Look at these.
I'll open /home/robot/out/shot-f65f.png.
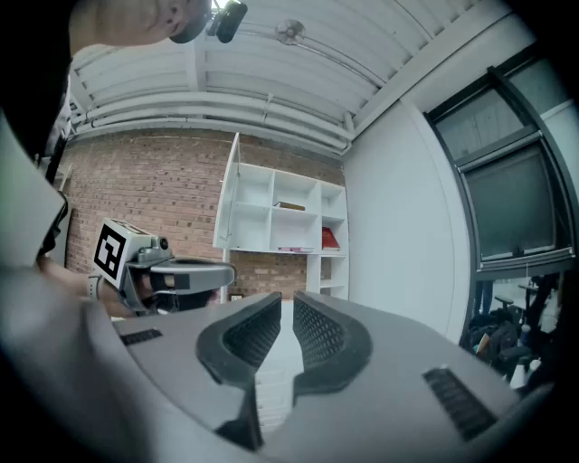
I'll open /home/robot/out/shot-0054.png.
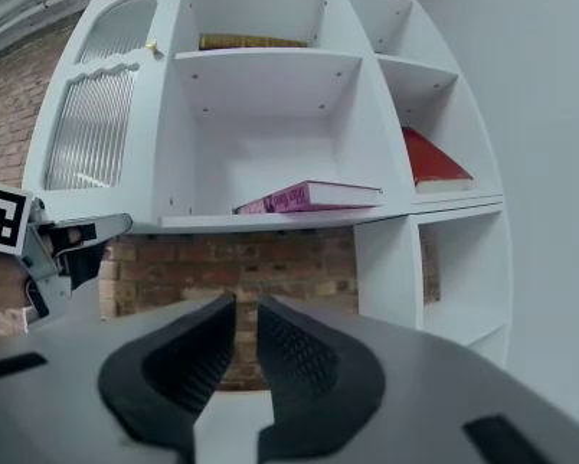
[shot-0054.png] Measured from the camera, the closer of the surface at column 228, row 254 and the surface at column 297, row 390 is the surface at column 297, row 390.
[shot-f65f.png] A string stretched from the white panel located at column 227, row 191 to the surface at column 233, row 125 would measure 1144 mm.
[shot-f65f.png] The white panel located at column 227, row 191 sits 664 mm from the camera.
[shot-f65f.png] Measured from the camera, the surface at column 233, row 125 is 1251 mm away.
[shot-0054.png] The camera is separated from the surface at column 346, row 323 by 87 mm.
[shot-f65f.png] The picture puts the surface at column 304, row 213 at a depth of 1072 mm.
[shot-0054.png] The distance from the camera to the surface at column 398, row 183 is 353 mm.
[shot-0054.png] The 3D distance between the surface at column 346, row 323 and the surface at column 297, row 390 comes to 36 mm.
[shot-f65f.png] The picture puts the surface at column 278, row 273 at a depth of 1208 mm.
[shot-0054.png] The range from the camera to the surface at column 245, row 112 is 512 mm.
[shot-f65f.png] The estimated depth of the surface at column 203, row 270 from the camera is 145 mm.
